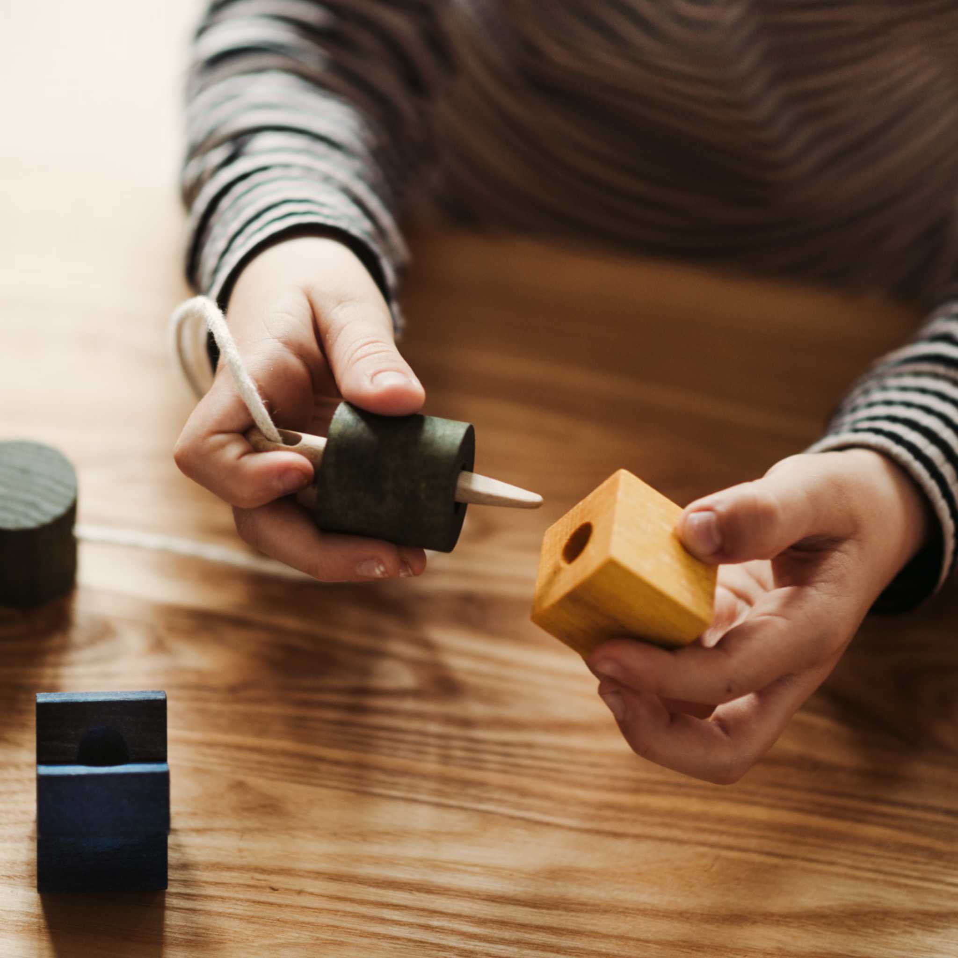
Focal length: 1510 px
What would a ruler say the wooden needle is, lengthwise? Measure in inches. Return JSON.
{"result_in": 2.7}
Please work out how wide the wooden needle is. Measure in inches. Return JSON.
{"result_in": 0.3}
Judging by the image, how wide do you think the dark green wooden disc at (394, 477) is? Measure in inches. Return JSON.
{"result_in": 1.2}
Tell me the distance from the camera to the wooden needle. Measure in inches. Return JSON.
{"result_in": 13.6}
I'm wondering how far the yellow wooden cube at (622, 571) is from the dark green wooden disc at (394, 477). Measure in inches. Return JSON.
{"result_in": 2.2}
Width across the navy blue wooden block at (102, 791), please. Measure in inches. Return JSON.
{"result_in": 1.2}
